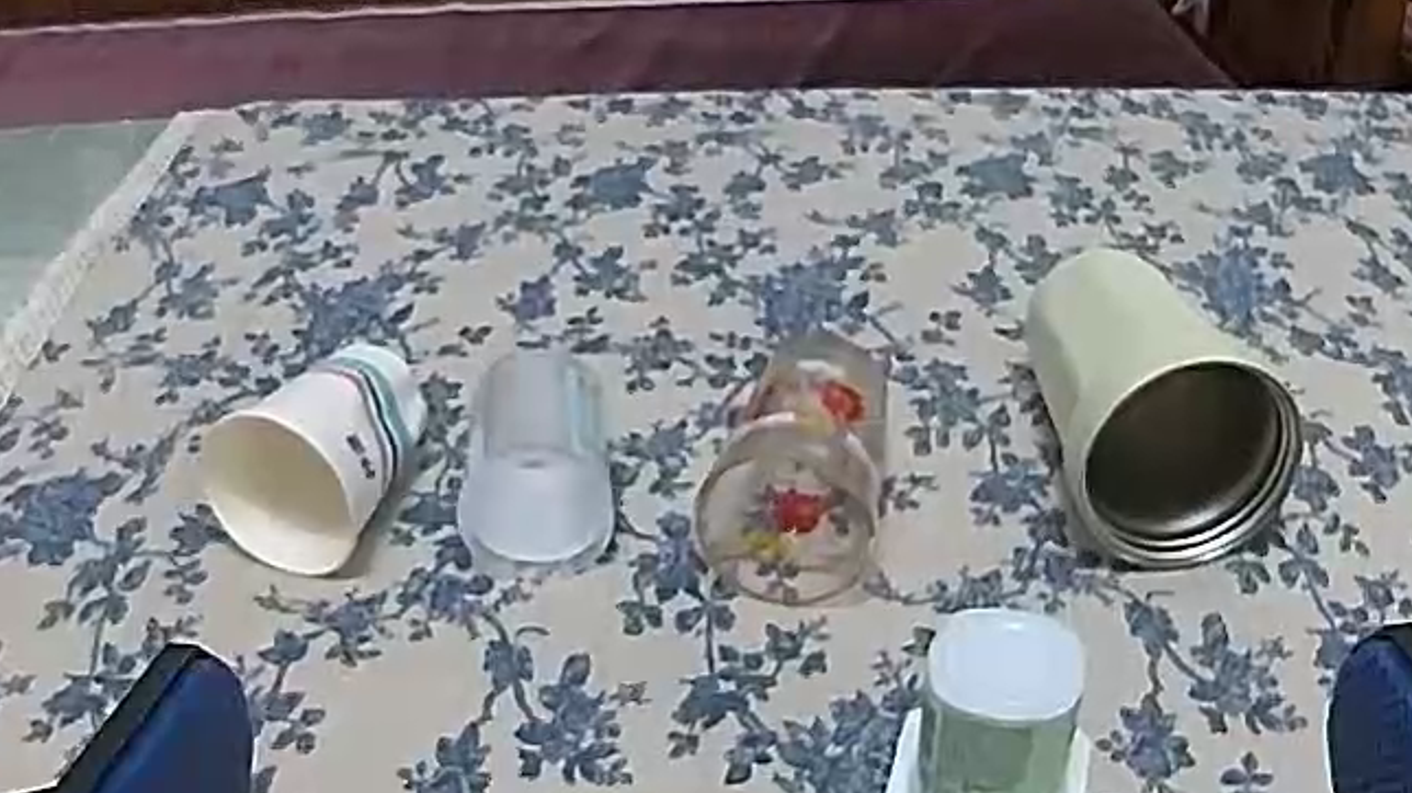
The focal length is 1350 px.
Query: How broad is the white paper cup located at column 303, row 465? Report lengths in inches. Format: JSON
Result: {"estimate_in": 2.5}
Query: Where along the depth axis is the white paper cup located at column 303, row 465, counting from the camera? Report lengths in inches. Format: JSON
Result: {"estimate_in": 18.8}
